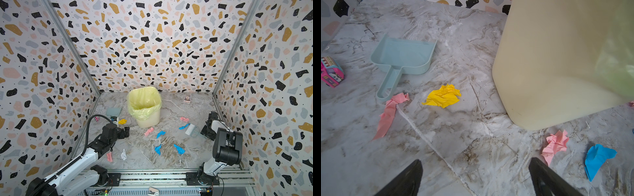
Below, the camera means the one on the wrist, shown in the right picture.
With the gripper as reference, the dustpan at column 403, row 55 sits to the left.
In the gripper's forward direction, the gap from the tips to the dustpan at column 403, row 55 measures 9 in.
